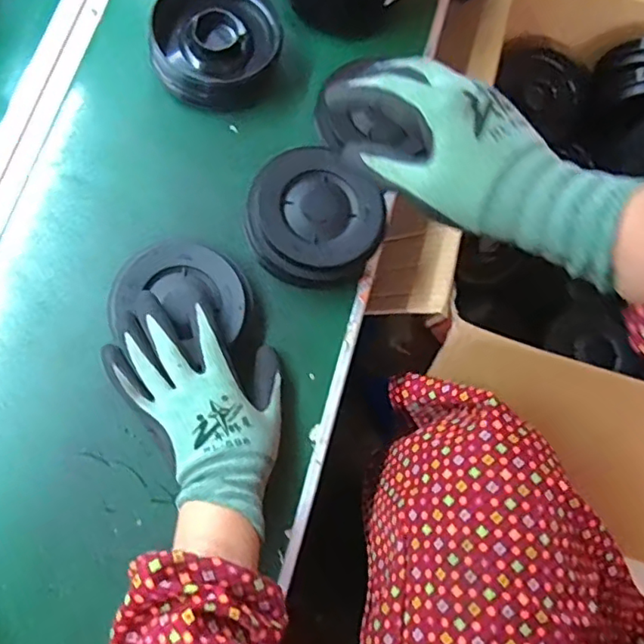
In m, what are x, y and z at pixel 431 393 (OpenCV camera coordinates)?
(0.103, 0.068, 0.561)

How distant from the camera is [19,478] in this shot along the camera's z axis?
440 millimetres

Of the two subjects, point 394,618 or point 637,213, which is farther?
point 394,618

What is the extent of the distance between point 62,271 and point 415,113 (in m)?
0.33

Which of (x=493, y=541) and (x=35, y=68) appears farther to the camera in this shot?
(x=35, y=68)

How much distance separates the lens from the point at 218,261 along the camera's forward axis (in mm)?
478

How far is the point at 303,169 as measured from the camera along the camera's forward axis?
490 millimetres

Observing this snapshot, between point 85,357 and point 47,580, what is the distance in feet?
0.59

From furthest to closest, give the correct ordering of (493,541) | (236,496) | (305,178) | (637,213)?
(305,178)
(493,541)
(236,496)
(637,213)

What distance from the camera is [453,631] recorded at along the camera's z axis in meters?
0.43

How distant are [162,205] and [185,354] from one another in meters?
0.16

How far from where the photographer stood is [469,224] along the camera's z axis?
1.085ft

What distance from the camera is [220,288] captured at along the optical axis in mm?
473

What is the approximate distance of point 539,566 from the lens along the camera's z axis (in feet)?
1.46

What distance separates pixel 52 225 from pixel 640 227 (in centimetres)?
44.6

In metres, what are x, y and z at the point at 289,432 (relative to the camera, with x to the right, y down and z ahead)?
(-0.031, 0.095, 0.486)

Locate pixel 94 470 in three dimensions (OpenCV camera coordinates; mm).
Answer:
(-192, 124, 448)

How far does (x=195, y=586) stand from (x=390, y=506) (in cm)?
21.9

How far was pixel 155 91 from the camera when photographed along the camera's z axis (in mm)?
527

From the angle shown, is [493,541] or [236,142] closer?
[493,541]

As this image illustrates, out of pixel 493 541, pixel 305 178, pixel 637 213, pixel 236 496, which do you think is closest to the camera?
pixel 637 213

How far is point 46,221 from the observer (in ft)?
1.58

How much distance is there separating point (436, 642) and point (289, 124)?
0.46 metres
